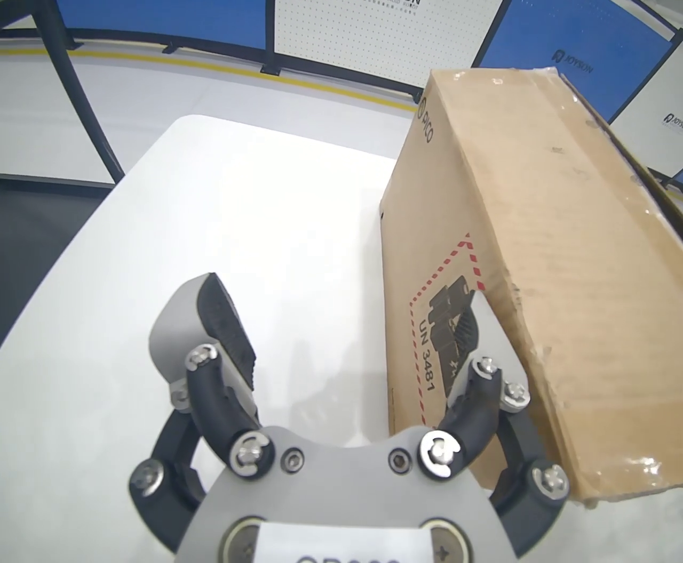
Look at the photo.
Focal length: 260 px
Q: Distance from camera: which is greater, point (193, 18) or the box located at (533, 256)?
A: Point (193, 18)
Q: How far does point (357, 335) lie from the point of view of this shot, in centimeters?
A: 25.3 cm
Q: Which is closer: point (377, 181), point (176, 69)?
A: Point (377, 181)
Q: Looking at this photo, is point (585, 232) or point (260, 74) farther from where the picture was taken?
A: Point (260, 74)
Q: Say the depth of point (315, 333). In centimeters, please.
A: 24.6 cm
